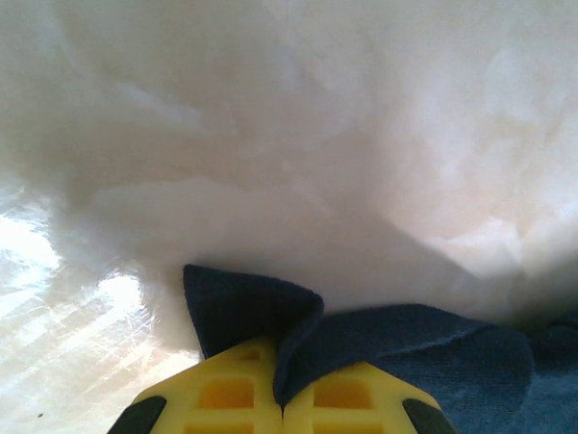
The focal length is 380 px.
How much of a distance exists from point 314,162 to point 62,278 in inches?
2.08

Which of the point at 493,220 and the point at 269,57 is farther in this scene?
the point at 493,220

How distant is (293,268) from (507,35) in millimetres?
62

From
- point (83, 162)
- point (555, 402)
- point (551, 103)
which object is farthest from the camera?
point (555, 402)

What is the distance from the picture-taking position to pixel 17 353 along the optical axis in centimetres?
7.6

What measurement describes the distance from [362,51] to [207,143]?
0.031 metres

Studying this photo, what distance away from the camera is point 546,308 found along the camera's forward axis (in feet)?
0.408

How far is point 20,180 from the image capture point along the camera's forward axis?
0.195 feet

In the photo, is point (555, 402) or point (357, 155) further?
point (555, 402)

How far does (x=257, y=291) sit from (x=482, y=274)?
0.214 ft

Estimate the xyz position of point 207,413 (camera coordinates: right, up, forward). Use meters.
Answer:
(-0.013, -0.031, 0.059)

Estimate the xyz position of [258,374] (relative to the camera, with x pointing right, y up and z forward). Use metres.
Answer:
(-0.006, -0.030, 0.072)

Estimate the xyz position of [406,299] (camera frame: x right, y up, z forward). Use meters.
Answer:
(0.031, -0.022, 0.102)

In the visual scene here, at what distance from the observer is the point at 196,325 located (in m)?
0.083

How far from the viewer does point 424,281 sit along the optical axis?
10.0 cm

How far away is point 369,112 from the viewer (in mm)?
71

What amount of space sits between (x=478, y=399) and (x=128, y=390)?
0.094 metres

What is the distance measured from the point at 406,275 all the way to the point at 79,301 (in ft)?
0.247

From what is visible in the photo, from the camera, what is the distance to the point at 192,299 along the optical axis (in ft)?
0.259

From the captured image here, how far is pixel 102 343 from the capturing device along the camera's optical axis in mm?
81

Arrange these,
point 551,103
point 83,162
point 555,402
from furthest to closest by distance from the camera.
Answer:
point 555,402 → point 551,103 → point 83,162

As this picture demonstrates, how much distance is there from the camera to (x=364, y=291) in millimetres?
95
